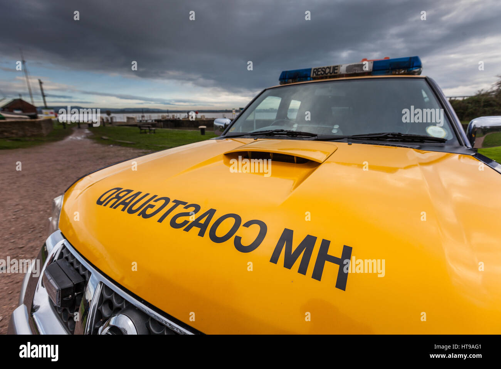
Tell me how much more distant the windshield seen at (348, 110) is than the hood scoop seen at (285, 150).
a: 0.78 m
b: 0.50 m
b
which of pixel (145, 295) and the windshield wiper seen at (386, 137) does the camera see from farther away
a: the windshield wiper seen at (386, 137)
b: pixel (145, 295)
a
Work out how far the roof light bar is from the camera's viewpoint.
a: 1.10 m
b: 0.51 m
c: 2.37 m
c
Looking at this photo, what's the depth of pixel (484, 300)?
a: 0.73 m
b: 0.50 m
a
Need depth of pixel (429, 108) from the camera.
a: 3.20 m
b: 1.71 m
b
